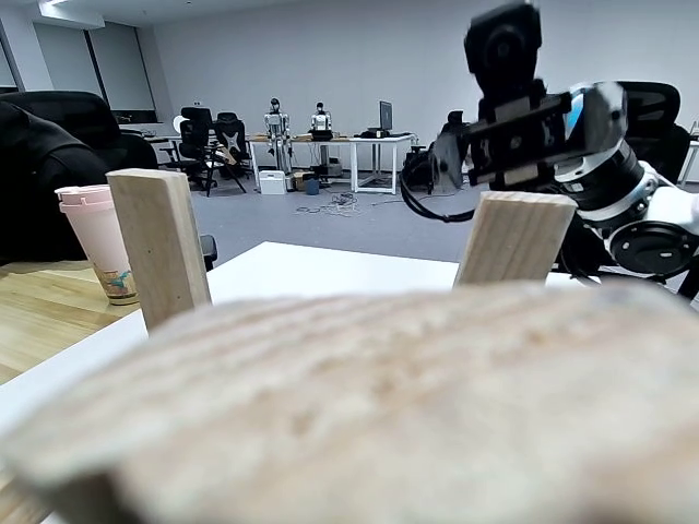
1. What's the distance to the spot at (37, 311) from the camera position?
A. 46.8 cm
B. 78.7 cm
A. 46.8 cm
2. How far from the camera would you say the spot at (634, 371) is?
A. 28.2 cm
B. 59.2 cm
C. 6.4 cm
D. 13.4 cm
C. 6.4 cm
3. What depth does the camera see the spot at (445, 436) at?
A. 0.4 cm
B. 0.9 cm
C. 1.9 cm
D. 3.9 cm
D. 3.9 cm
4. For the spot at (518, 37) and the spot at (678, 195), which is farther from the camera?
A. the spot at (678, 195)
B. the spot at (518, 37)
A. the spot at (678, 195)
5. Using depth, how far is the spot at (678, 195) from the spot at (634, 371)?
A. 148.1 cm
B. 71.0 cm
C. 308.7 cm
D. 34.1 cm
D. 34.1 cm
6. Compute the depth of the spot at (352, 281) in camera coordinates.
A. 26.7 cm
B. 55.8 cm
B. 55.8 cm
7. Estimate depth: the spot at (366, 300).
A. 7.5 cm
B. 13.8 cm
A. 7.5 cm
